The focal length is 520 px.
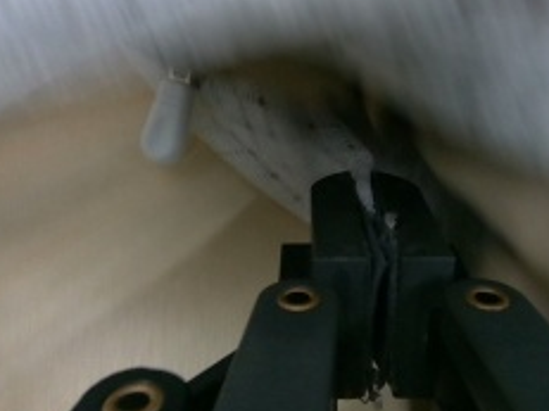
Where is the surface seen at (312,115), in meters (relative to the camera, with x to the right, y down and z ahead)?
(0.009, -0.020, 0.114)

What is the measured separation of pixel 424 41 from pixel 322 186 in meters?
0.037

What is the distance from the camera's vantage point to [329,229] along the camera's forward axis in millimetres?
87

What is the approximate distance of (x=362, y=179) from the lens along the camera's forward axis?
0.349ft

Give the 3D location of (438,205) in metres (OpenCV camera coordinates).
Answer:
(0.036, 0.000, 0.112)

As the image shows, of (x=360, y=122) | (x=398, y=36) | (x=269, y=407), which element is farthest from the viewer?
(x=360, y=122)

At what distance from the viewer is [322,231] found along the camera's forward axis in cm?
8.6

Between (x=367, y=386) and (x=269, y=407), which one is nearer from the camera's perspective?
(x=269, y=407)

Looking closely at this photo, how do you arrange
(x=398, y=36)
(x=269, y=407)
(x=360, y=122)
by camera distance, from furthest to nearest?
(x=360, y=122)
(x=398, y=36)
(x=269, y=407)

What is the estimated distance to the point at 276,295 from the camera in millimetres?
75

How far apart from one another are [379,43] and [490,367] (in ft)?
0.166

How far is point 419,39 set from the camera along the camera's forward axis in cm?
7.9

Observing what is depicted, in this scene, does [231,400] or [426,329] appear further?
[426,329]

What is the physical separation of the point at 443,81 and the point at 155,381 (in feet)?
0.205

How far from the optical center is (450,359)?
7.5 centimetres

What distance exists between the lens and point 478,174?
0.101m

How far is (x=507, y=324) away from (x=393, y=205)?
32mm

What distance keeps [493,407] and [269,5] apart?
6.3 cm

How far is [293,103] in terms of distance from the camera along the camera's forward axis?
0.117m

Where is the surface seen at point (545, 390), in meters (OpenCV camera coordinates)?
(0.030, 0.021, 0.056)

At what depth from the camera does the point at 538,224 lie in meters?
0.096

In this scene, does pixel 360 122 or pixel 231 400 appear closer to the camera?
pixel 231 400

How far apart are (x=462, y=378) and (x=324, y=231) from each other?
0.031 metres
